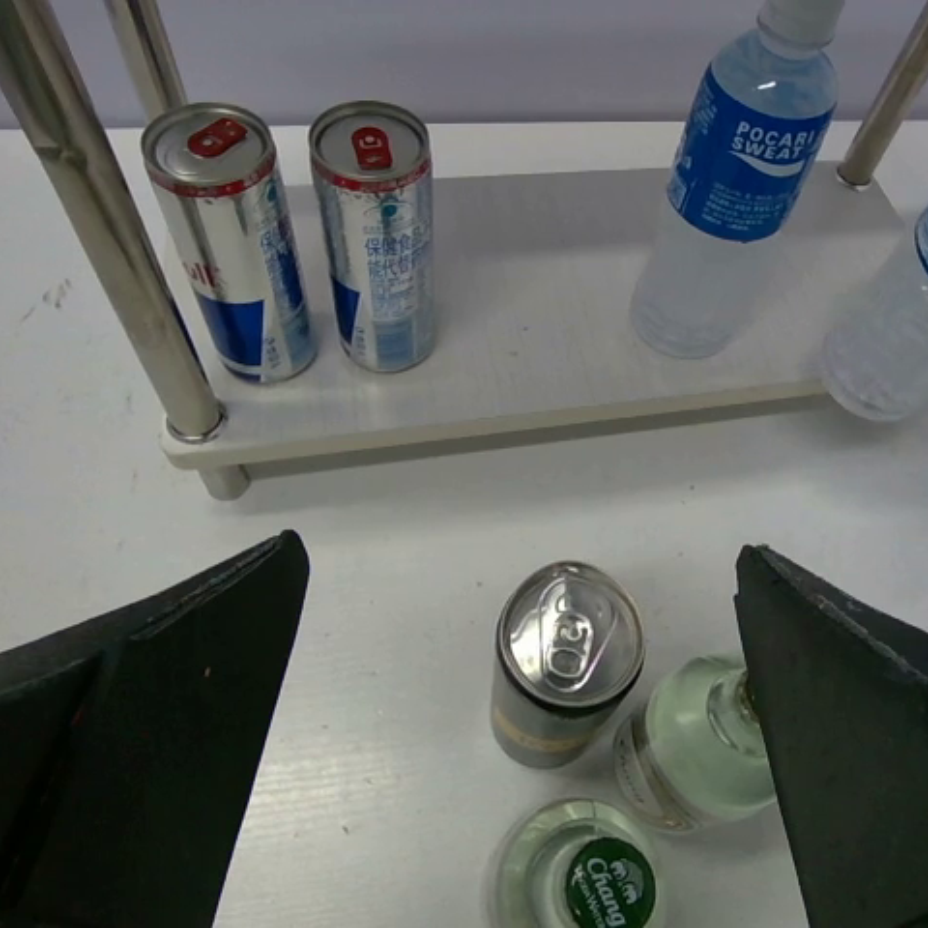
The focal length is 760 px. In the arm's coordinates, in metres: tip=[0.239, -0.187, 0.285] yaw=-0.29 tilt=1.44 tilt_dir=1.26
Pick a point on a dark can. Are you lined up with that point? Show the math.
Dark can: pixel (565, 662)
Spot straight below the gripper: (451, 790)
Offset right in the picture: about 0.032 m
Offset up in the picture: about 0.022 m
Picture right, in the arm's axes = (cos(yaw), sin(yaw)) = (cos(-0.29), sin(-0.29)) = (0.958, -0.286)
Picture up, in the arm's axes = (-sin(yaw), cos(yaw)) = (0.286, 0.958)
Move = offset right * picture right + offset up * picture up = 0.032 * (0.958, -0.286) + 0.022 * (0.286, 0.958) = (0.037, 0.012) m
Target = tip + move = (0.239, -0.187) + (0.037, 0.012) = (0.276, -0.175) m
Distance to move = sqrt(0.037^2 + 0.012^2) = 0.039 m
Lined up (within 0.02 m)? 0.039 >= 0.02, so no
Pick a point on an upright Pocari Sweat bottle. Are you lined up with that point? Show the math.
Upright Pocari Sweat bottle: pixel (735, 184)
Spot straight below the gripper: (451, 790)
Offset right in the picture: about 0.104 m
Offset up in the picture: about 0.241 m
Picture right, in the arm's axes = (cos(yaw), sin(yaw)) = (cos(-0.29), sin(-0.29)) = (0.958, -0.286)
Picture up, in the arm's axes = (-sin(yaw), cos(yaw)) = (0.286, 0.958)
Move = offset right * picture right + offset up * picture up = 0.104 * (0.958, -0.286) + 0.241 * (0.286, 0.958) = (0.169, 0.201) m
Target = tip + move = (0.239, -0.187) + (0.169, 0.201) = (0.408, 0.014) m
Distance to move = sqrt(0.169^2 + 0.201^2) = 0.263 m
Lined up (within 0.02 m)? 0.263 >= 0.02, so no
